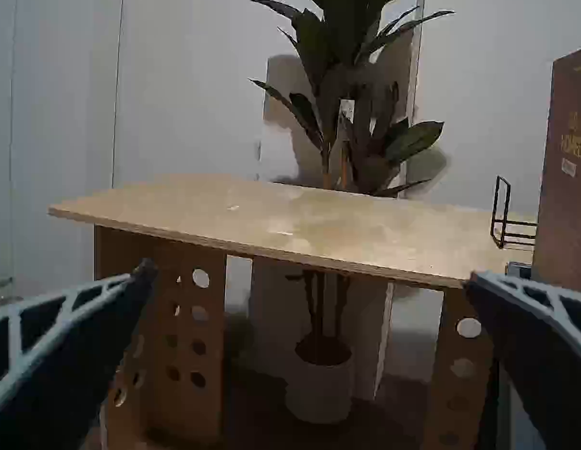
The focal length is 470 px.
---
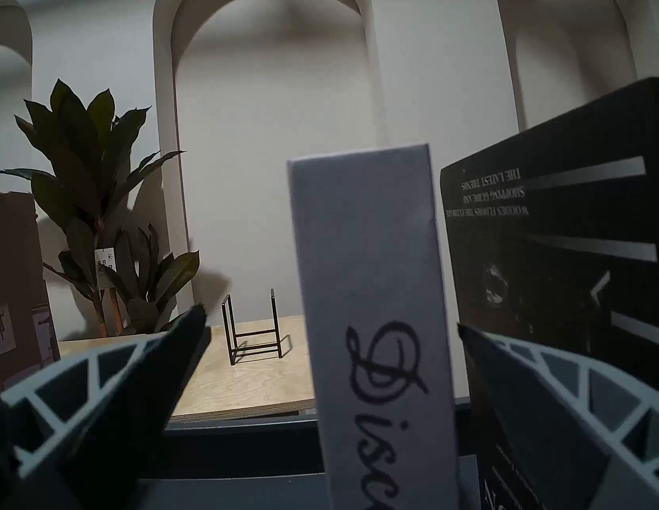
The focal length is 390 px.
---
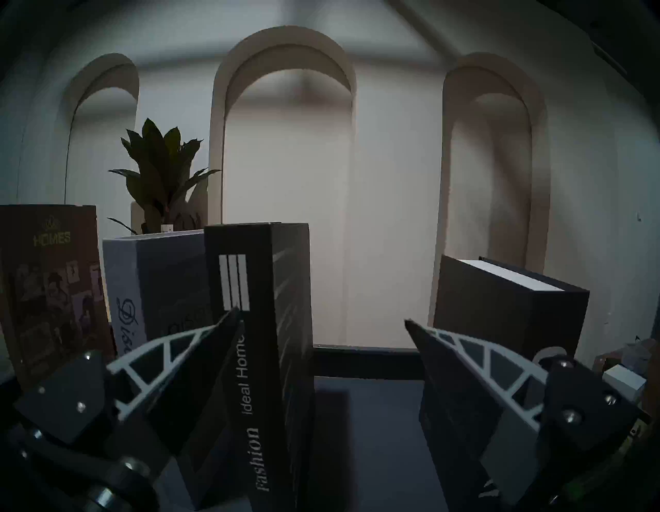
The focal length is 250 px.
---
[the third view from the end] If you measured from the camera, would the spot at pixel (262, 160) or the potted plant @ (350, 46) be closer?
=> the potted plant @ (350, 46)
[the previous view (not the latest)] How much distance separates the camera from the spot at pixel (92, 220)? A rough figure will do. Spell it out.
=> one hundred eighteen centimetres
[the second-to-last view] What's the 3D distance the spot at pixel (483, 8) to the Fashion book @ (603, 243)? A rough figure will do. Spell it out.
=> one hundred sixty centimetres
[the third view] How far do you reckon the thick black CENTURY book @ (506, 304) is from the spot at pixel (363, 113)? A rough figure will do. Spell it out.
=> one hundred forty-one centimetres
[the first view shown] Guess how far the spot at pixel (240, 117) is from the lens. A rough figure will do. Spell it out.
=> one hundred eighty-two centimetres
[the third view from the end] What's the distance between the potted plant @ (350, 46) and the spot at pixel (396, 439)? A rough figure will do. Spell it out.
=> one hundred twenty-two centimetres
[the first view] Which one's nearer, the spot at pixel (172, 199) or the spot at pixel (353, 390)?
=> the spot at pixel (172, 199)
